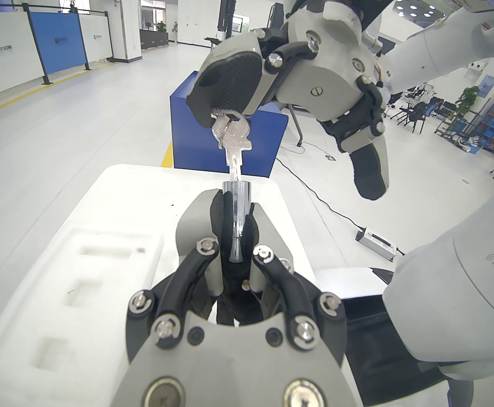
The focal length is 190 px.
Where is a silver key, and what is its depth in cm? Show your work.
Position in the image: (233, 141)
Edge pixels: (218, 146), (249, 132)
Span in pixels = sqrt((249 - 218)^2 + (146 - 132)^2) = 34 px
Actual span ≈ 2.5 cm
Depth = focal length * actual span / span in pixels = 190 * 2.5 / 34 = 14.0 cm
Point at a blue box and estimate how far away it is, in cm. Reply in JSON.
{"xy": [192, 127], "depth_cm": 64.1}
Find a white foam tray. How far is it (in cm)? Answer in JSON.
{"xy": [76, 269], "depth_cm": 32.5}
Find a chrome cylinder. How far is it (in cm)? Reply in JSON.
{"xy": [235, 216], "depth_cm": 11.0}
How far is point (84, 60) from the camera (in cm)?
362.6
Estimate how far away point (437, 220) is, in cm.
180.8
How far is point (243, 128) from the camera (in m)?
0.135
